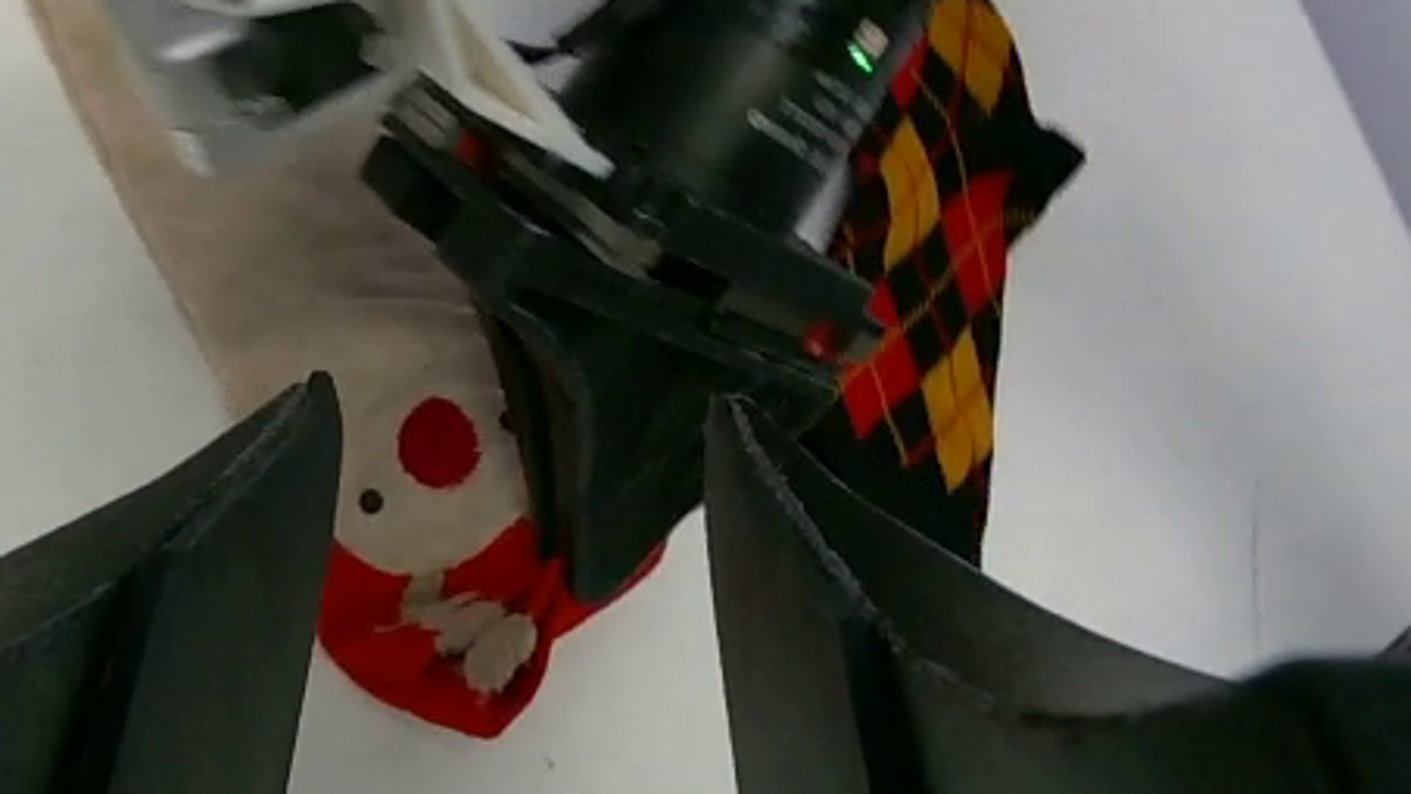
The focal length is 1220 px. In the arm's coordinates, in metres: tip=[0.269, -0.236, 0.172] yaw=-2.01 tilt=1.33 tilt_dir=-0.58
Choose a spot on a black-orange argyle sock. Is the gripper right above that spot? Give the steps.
Black-orange argyle sock: at (957, 169)
Going straight down, the gripper lands at: (190, 586)
Gap right in the picture ≈ 0.241 m
Gap up in the picture ≈ 0.163 m
Picture right, in the arm's axes = (cos(yaw), sin(yaw)) = (cos(-2.01), sin(-2.01)) = (-0.425, -0.905)
Picture up, in the arm's axes = (-sin(yaw), cos(yaw)) = (0.905, -0.425)
Move = gap right × picture right + gap up × picture up = 0.241 × (-0.425, -0.905) + 0.163 × (0.905, -0.425) = (0.045, -0.287) m
Target = tip + move = (0.269, -0.236) + (0.045, -0.287) = (0.314, -0.523) m
Distance to move = √(0.045² + (-0.287)²) = 0.291 m
Lined up (within 0.02 m)? 0.291 ≥ 0.02, so no
